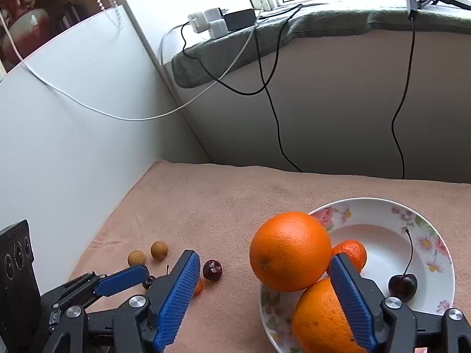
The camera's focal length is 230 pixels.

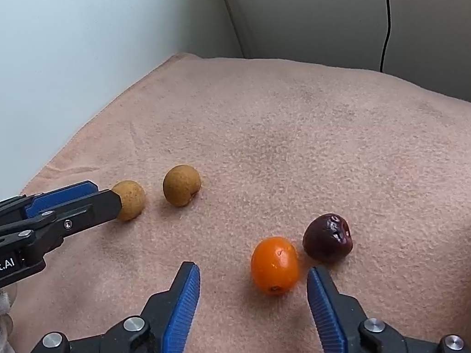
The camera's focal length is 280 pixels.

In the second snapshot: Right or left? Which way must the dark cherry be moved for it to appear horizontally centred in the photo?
left

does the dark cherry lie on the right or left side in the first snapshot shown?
right

